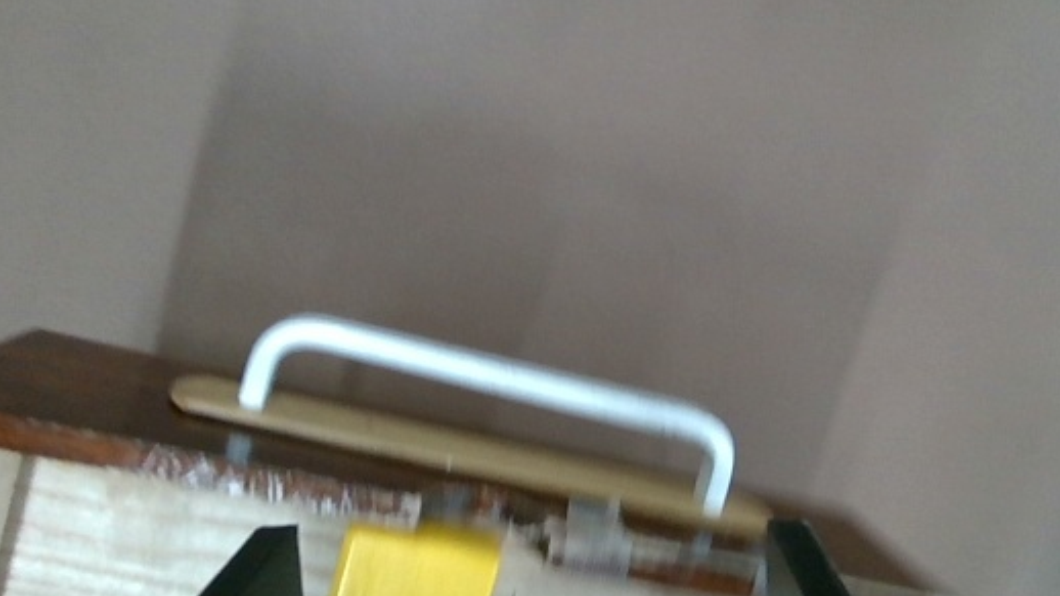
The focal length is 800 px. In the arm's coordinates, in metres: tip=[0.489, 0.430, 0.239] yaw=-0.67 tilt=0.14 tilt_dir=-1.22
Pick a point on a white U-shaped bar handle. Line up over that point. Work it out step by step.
White U-shaped bar handle: at (569, 394)
Where the gripper would land: (514, 379)
Gap right in the picture ≈ 0.018 m
Gap up in the picture ≈ -0.007 m
Picture right, in the arm's axes = (cos(yaw), sin(yaw)) = (cos(-0.67), sin(-0.67)) = (0.784, -0.621)
Picture up, in the arm's axes = (-sin(yaw), cos(yaw)) = (0.621, 0.784)
Move = gap right · picture right + gap up · picture up = 0.018 · (0.784, -0.621) + (-0.007) · (0.621, 0.784) = (0.010, -0.017) m
New position = tip + move = (0.489, 0.430) + (0.010, -0.017) = (0.499, 0.413) m
Length of the move = √(0.010² + (-0.017)²) = 0.01972 m
Already lined up (within 0.02 m)? 0.01972 < 0.02, so yes
